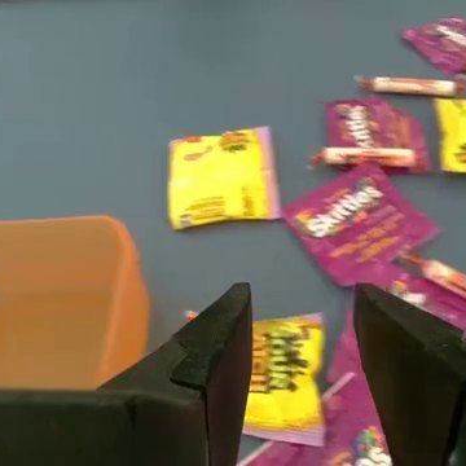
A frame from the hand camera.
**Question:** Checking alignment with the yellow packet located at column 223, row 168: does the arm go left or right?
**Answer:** left

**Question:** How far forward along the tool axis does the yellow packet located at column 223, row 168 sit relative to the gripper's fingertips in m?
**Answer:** 0.206

